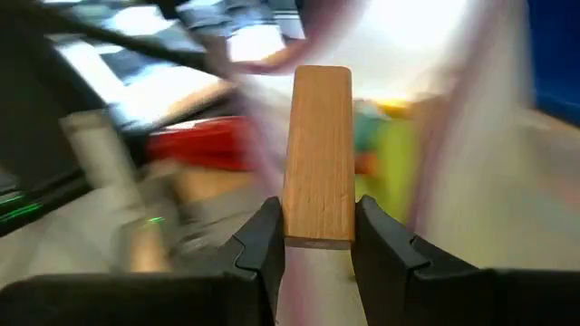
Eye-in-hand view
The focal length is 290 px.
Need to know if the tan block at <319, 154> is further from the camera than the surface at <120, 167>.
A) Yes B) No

B

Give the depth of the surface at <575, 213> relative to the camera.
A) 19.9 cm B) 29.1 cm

A

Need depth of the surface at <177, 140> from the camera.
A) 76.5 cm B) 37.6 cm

B

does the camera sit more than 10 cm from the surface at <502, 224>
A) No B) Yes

B

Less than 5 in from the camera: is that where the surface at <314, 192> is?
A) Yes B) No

A

